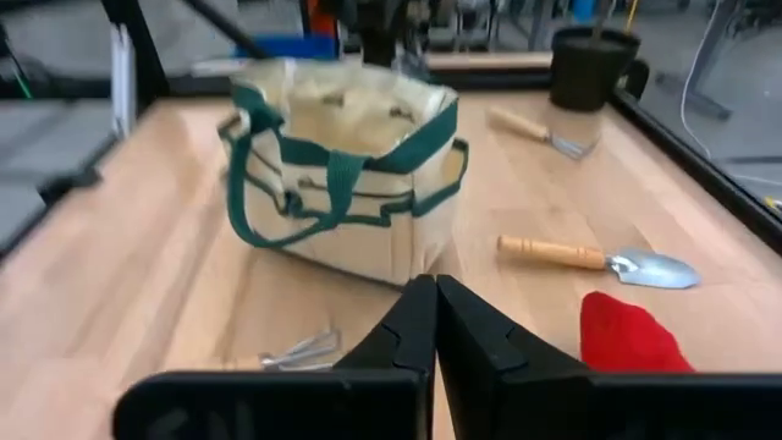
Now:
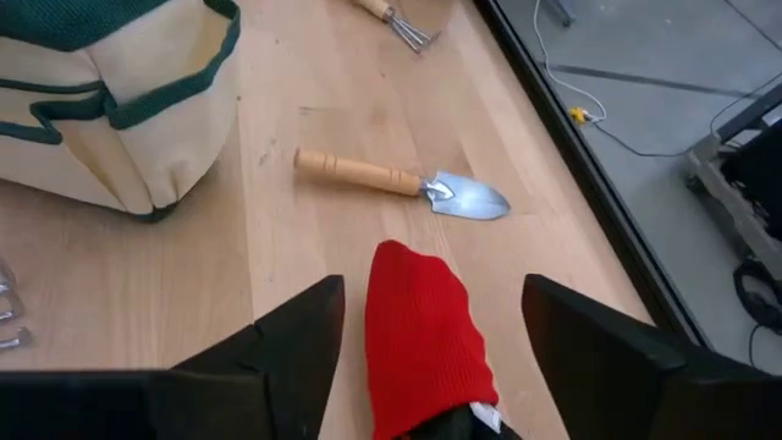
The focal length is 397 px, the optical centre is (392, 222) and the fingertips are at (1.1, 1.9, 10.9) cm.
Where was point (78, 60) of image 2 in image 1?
[406, 178]
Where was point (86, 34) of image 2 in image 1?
[412, 164]
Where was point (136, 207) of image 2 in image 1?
[400, 277]
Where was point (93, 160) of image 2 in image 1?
[394, 240]
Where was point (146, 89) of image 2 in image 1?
[429, 194]
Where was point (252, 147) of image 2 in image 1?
[461, 239]
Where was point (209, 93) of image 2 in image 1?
[458, 195]
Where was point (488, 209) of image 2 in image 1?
[678, 279]
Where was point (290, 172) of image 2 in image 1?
[492, 255]
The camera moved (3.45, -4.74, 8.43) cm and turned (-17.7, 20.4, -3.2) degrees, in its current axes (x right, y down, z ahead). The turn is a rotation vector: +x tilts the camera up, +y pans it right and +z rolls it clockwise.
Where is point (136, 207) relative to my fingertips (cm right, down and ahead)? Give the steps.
Same point in image 1: (400, 277)
Lens distortion: small
With the camera's turn undone = (400, 277) rotated by (17.7, -20.4, 3.2) degrees = (252, 148)
Disparity in x = 252 - 136 = 116 px
Pixels from centre = 252 - 392 = -140 px
Depth = (focal length · move right - pixels from centre · move ahead) / disparity = (397 · 3.45 - (-140) · 8.43) / 116 = (1369.65 - (-1180.2)) / 116 = 2549.85 / 116 = 22.0 cm
Right of the camera ≈ -14.4 cm
Down from the camera ≈ -0.9 cm
Offset = (right, down, depth) - fingertips = (-14.4, -0.9, 22.0) - (1.1, 1.9, 10.9) = (-15.5, -2.8, 11.1) cm
Between the fingers? no
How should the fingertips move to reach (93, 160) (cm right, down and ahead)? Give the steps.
Same point in image 1: (394, 240)
Lens distortion: small
With the camera's turn undone = (394, 240) rotated by (17.7, -20.4, 3.2) degrees = (245, 106)
Disparity in x = 245 - 93 = 152 px
Pixels from centre = 245 - 392 = -147 px
Depth = (focal length · move right - pixels from centre · move ahead) / disparity = (397 · 3.45 - (-147) · 8.43) / 152 = (1369.65 - (-1239.21)) / 152 = 2608.86 / 152 = 17.2 cm
Right of the camera = (x - centre x) · depth / focal length = (93 - 392) · 17.2 / 397 = -13.0 cm
Down from the camera = (y - centre y) · depth / focal length = (160 - 222) · 17.2 / 397 = -2.7 cm
Offset = (right, down, depth) - fingertips = (-13.0, -2.7, 17.2) - (1.1, 1.9, 10.9) = (-14.1, -4.6, 6.3) cm
Between the fingers? no
